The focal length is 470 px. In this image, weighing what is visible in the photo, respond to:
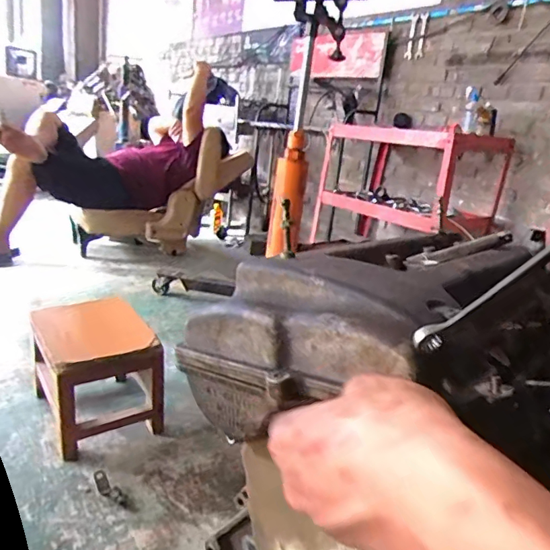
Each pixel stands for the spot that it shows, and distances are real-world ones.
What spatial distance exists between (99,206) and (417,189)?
148.1cm

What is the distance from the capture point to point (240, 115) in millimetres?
2768

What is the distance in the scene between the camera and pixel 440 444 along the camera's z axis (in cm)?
14.1

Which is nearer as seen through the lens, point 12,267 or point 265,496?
point 265,496

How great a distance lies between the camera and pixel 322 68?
242.7 cm

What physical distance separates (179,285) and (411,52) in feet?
5.185

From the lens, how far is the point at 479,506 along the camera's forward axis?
0.121 m

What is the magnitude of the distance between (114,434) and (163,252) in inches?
56.97

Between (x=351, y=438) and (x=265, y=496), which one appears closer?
(x=351, y=438)

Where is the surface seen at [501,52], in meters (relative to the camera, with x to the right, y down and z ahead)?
(0.920, -0.907, 1.910)

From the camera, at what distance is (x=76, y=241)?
218.1 cm

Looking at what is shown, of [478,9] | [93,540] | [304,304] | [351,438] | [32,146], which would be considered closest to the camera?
[351,438]

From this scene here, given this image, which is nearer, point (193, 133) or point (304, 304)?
point (304, 304)

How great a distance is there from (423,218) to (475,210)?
45.2 cm

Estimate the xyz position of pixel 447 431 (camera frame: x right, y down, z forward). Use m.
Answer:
(0.053, 0.048, 0.144)

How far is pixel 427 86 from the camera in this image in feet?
7.189

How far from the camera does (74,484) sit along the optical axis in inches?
35.57

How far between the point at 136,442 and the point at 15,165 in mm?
1313

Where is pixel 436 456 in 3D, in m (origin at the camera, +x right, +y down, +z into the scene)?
(0.047, 0.053, 0.138)

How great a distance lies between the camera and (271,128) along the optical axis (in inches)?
107.49

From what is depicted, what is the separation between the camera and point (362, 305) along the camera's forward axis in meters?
0.292

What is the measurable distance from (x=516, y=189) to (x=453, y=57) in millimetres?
699

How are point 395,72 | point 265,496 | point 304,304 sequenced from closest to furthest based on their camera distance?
point 304,304
point 265,496
point 395,72
